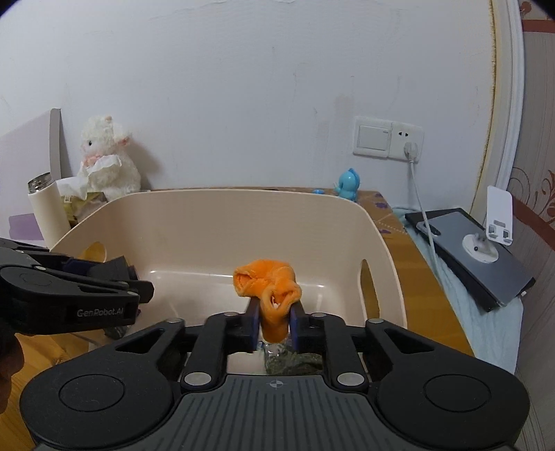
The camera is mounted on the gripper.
depth of the point at (61, 160)
53.9cm
I want to know how far the point at (335, 413) is from the camera.
4.5cm
Does the point at (370, 295) or the point at (72, 145) sit farther from the camera?
The point at (72, 145)
Depth estimate for the point at (242, 368), please.
22.3cm
Judging from the image, how far is the point at (61, 160) from the point at (72, 145)?
6.5cm
